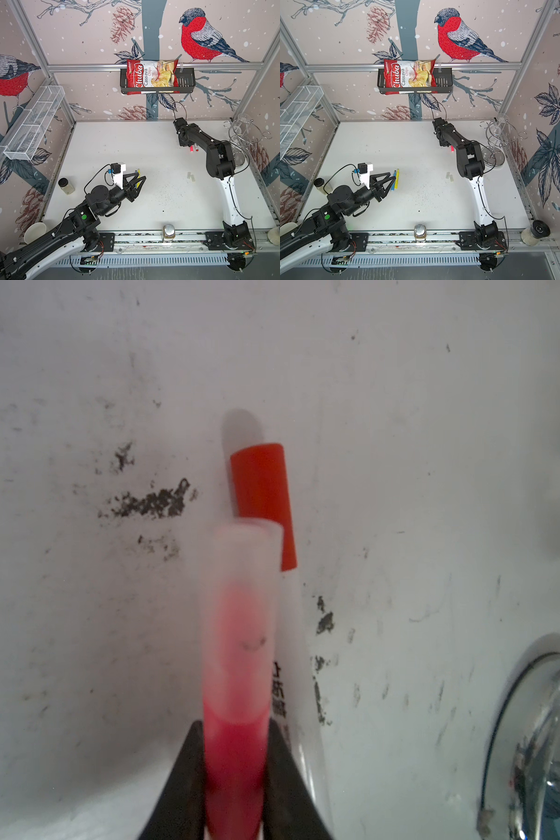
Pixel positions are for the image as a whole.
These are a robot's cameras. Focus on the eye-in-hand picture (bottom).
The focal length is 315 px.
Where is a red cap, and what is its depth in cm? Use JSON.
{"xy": [262, 493], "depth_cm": 10.1}
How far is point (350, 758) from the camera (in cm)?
13.6
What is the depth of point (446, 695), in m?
0.16
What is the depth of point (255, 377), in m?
0.11
